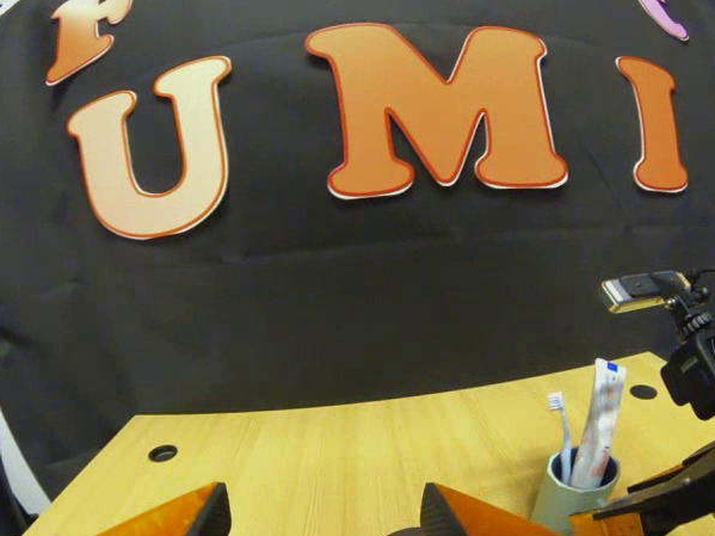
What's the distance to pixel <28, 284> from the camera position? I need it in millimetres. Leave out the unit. 531
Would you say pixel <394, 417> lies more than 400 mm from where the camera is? Yes.
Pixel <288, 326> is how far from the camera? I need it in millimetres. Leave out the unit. 590
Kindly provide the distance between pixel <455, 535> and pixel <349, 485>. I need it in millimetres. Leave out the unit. 375
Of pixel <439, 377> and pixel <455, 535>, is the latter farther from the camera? No.
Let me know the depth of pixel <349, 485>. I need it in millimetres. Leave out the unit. 397
